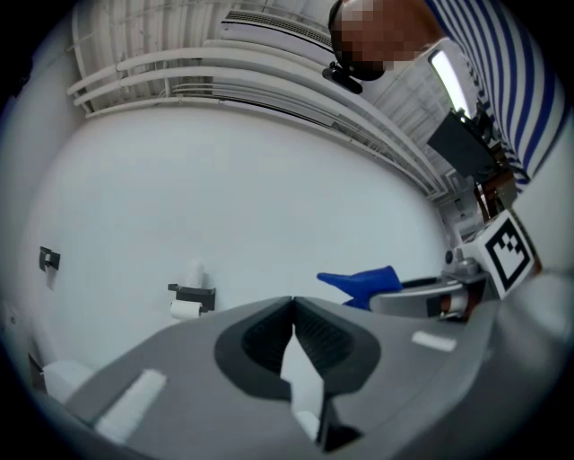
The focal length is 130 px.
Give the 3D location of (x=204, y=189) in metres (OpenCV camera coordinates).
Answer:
(-0.485, -0.233, 0.669)

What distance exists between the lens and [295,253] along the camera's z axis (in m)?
0.726

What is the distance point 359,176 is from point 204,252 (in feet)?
4.804

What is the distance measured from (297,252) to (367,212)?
77.7 cm

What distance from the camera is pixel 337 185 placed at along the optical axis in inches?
41.74

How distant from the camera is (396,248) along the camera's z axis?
1.091 meters

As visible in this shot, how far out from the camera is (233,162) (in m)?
0.797

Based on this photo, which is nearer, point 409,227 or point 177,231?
point 177,231

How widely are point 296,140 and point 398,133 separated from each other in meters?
1.639

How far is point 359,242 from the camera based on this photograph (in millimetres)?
925

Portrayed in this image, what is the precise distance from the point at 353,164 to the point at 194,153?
4.808 feet

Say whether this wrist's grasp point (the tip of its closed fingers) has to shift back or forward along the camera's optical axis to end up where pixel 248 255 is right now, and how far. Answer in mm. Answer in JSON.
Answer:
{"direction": "forward", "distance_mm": 529}

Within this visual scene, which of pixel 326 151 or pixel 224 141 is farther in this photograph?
pixel 326 151

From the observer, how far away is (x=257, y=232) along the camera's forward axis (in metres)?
0.696

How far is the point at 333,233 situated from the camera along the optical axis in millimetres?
863

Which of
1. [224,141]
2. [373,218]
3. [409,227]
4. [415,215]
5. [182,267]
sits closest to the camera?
[182,267]

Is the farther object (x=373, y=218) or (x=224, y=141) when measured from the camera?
(x=373, y=218)

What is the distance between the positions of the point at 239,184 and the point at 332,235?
658mm

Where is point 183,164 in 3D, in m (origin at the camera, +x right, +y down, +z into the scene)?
(-0.669, -0.412, 0.669)

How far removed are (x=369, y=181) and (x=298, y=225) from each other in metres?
1.064

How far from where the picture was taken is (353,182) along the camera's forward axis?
1166mm

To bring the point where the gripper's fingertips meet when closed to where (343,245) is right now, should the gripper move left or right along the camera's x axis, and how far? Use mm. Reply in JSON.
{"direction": "right", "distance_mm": 349}

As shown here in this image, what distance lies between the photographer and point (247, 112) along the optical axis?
3.455 feet

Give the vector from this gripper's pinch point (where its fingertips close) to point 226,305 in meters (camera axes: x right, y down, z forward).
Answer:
(-0.291, 0.282, 0.414)

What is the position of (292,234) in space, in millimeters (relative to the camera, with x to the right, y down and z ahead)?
(15, 25, 760)

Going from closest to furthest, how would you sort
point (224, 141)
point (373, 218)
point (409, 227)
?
point (224, 141), point (373, 218), point (409, 227)

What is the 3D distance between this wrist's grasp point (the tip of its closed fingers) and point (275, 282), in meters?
0.571
